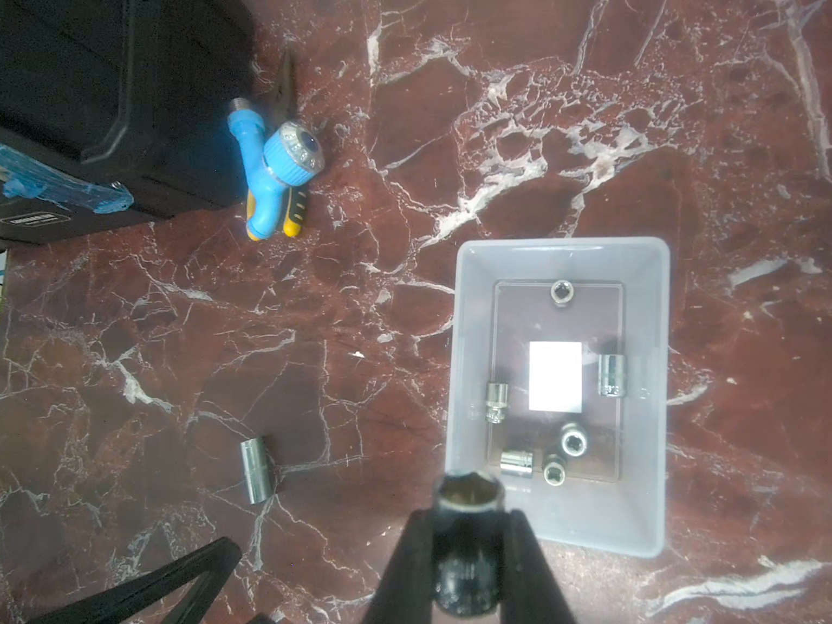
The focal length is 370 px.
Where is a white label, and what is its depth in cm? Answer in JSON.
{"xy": [554, 355], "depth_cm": 25.9}
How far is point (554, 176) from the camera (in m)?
0.271
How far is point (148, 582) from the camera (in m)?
0.174
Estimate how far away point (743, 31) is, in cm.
24.5
